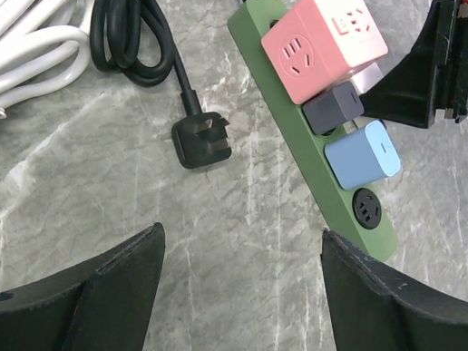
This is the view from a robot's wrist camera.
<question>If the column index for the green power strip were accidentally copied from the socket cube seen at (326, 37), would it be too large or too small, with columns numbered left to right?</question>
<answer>too large</answer>
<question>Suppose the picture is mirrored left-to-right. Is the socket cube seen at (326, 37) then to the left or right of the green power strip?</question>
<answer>left</answer>
